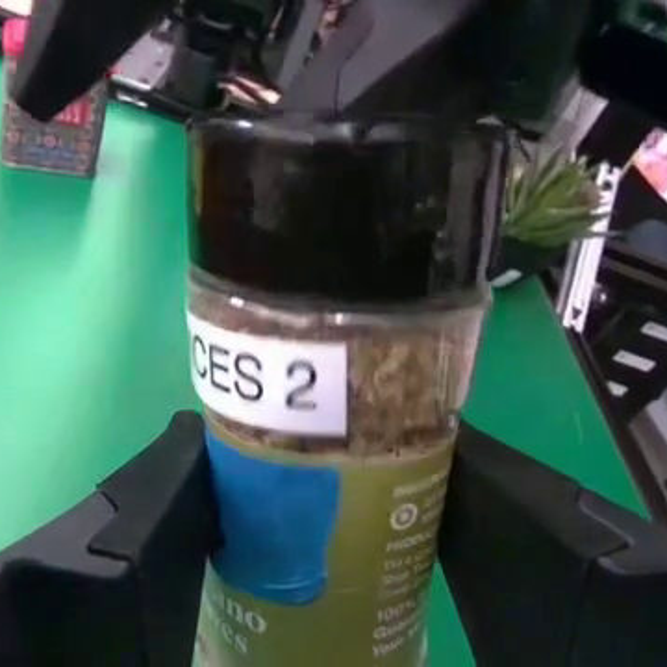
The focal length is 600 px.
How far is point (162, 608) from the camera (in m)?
0.069
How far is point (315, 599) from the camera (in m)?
0.084
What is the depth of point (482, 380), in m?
0.402
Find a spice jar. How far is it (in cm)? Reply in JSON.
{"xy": [347, 206], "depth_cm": 6.6}
